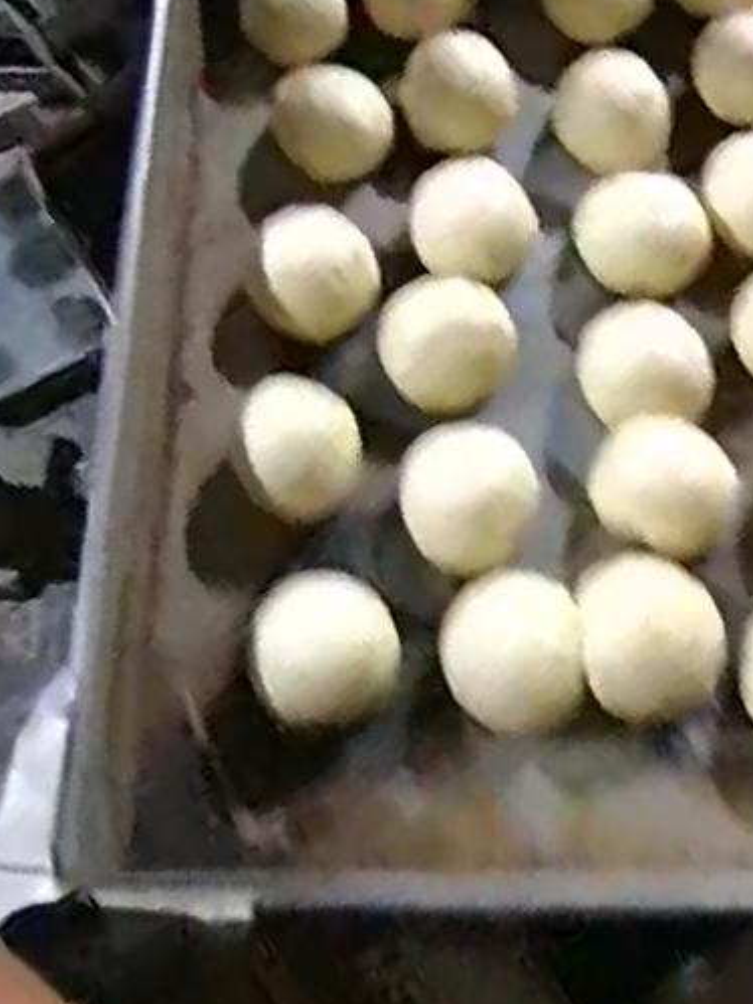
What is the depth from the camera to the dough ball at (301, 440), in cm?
42.7
